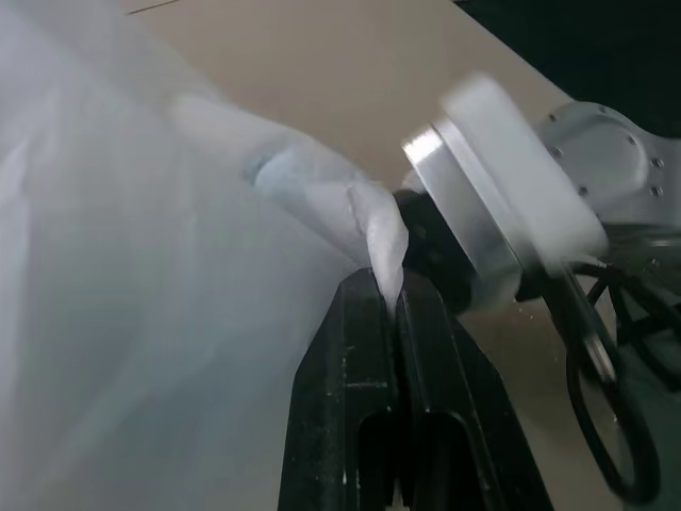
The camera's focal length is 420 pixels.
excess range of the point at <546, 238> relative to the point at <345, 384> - 3.6 cm
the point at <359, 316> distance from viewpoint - 7.0 cm
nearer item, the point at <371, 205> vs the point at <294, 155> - the point at <371, 205>
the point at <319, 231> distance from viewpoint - 10.7 cm
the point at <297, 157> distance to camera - 11.2 cm
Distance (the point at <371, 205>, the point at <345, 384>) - 4.2 cm
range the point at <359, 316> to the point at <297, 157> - 5.7 cm
